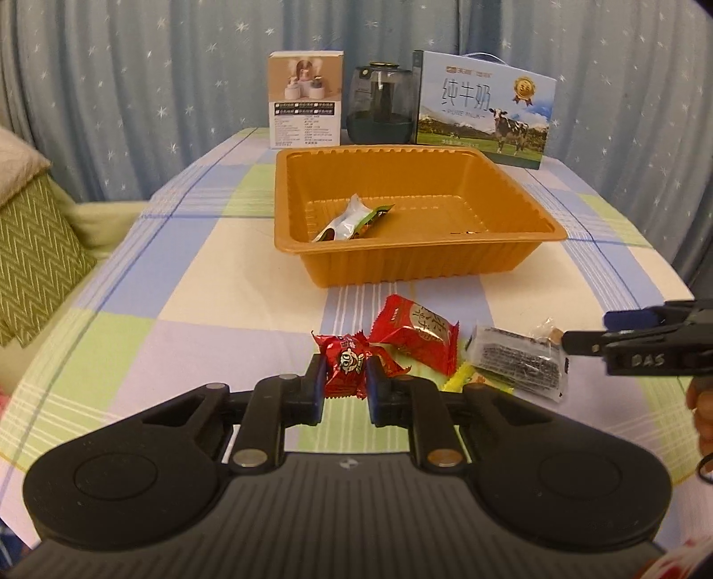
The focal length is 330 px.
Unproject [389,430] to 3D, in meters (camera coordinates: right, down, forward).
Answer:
(0.026, 0.095, 0.197)

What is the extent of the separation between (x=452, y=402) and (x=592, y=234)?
1.545 feet

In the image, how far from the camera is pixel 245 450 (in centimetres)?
6.2

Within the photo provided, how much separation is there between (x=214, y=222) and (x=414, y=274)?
0.245 metres

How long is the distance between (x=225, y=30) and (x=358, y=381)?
2.818ft

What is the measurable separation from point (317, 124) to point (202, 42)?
446mm

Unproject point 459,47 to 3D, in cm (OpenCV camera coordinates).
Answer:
(24.4, -51.3, 56.7)

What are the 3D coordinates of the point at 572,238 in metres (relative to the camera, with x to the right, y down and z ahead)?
(0.314, -0.060, 0.386)

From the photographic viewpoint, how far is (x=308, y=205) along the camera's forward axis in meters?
0.404

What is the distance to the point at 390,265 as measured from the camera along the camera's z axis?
11.00 inches

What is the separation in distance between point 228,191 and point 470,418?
445 millimetres

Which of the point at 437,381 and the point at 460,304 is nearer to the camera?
the point at 437,381

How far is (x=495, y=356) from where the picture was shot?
0.721 ft

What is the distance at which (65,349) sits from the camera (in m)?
0.218

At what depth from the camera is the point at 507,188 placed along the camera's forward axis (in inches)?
13.69

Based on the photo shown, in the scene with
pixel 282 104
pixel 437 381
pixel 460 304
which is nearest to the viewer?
pixel 437 381

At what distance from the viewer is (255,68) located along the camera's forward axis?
0.669 m

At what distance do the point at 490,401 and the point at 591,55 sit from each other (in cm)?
97.8

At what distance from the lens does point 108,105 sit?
71.3 cm

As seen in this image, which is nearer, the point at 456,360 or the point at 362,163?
the point at 456,360

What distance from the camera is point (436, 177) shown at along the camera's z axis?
0.420m

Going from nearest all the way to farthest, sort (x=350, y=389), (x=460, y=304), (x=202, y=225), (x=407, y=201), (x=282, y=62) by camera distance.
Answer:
(x=350, y=389) < (x=460, y=304) < (x=202, y=225) < (x=407, y=201) < (x=282, y=62)

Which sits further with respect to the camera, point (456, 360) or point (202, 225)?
point (202, 225)
